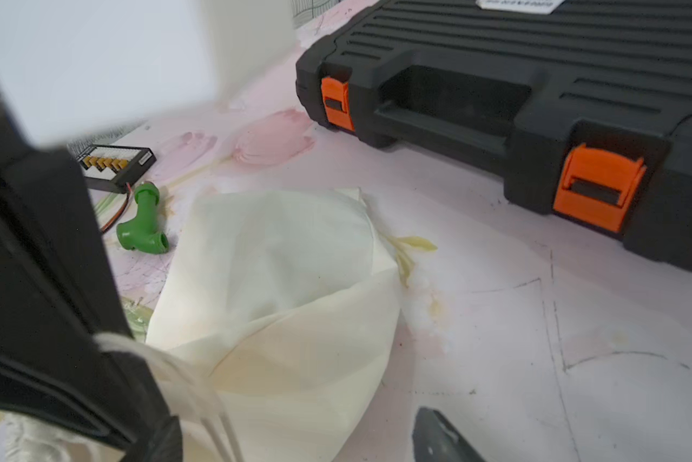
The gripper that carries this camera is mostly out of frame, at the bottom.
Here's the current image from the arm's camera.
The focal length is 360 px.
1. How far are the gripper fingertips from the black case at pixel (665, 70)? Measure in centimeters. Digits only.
28.5
